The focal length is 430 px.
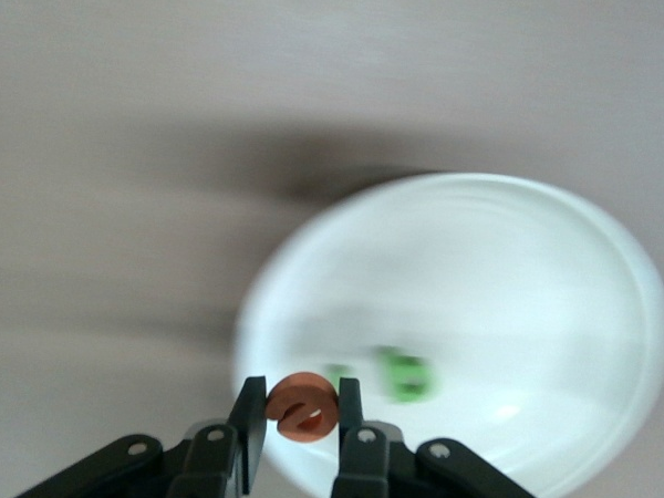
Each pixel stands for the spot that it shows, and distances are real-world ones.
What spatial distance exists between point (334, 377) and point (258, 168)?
117 millimetres

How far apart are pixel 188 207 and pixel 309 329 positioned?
0.279 feet

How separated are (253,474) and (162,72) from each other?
16.6 centimetres

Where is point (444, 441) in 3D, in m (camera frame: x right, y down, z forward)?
(0.029, 0.050, 0.111)

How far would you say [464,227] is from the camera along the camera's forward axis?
0.664 ft

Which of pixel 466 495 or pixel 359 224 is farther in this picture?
pixel 359 224

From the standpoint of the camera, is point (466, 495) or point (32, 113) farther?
point (32, 113)

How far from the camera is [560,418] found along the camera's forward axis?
231mm

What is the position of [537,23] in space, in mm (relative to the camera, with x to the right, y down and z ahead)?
(86, -95, 178)

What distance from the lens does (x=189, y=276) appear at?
21.9cm

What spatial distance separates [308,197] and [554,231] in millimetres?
116

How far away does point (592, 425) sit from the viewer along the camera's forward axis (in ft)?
0.732

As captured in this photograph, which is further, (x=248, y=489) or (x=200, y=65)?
(x=200, y=65)

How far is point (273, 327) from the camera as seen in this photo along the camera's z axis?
0.210 m

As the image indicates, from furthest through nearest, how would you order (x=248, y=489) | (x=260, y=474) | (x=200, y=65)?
(x=260, y=474), (x=200, y=65), (x=248, y=489)

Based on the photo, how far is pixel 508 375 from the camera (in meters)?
0.230

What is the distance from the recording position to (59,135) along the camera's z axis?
0.646 ft

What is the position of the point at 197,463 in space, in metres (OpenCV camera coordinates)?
(-0.033, 0.053, 0.106)

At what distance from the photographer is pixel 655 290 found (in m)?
0.216

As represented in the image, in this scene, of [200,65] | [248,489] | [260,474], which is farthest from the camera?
[260,474]

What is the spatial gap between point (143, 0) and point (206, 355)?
0.566 ft

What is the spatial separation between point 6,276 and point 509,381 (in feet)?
0.893

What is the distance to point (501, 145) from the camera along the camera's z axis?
0.639ft
